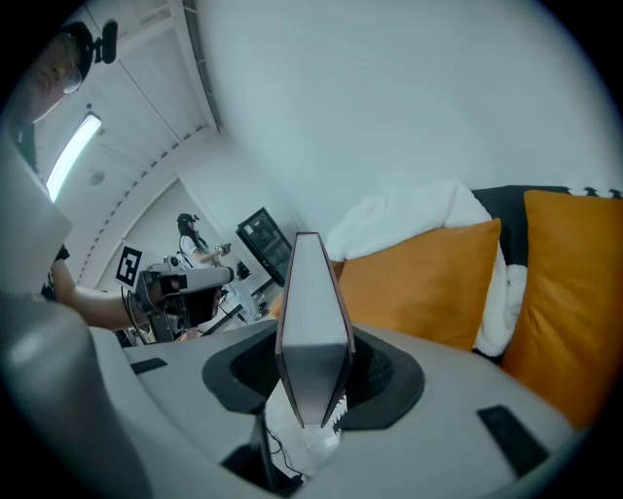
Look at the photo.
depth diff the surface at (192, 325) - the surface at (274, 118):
-53 cm
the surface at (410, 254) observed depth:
31 cm
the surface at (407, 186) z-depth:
43 cm
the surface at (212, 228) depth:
215 cm
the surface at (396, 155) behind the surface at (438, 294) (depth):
15 cm
